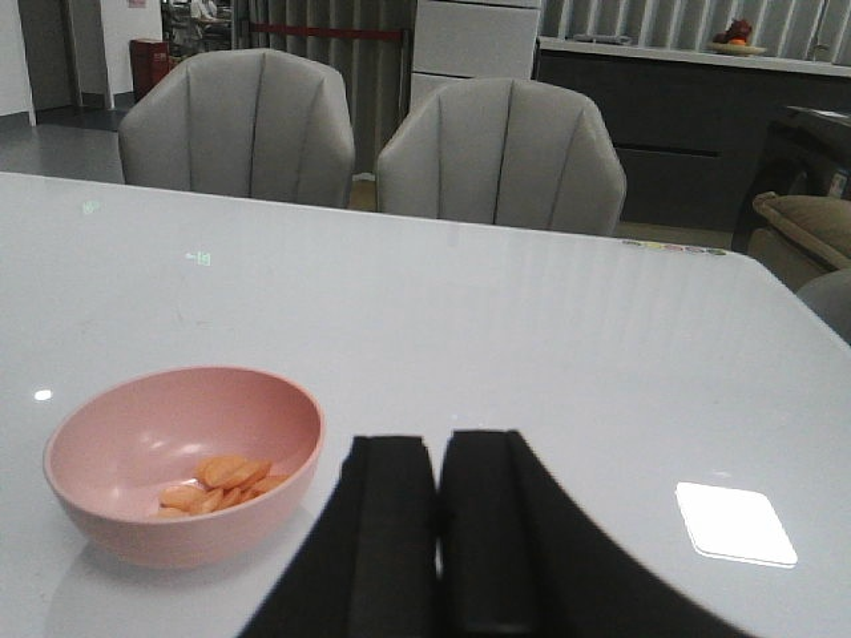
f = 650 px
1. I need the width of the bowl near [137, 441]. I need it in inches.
Approximately 4.8 in.
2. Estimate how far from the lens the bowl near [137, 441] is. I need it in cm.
The bowl near [137, 441] sits about 36.2 cm away.
